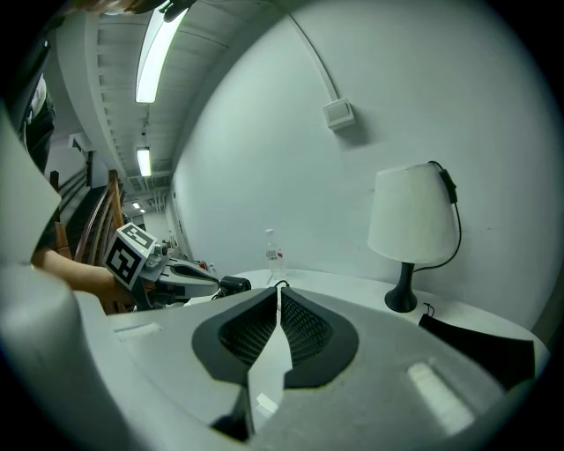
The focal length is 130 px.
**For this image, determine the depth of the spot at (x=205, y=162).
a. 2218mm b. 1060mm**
b

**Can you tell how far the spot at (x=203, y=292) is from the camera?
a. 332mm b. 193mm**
b

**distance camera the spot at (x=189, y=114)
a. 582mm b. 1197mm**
b

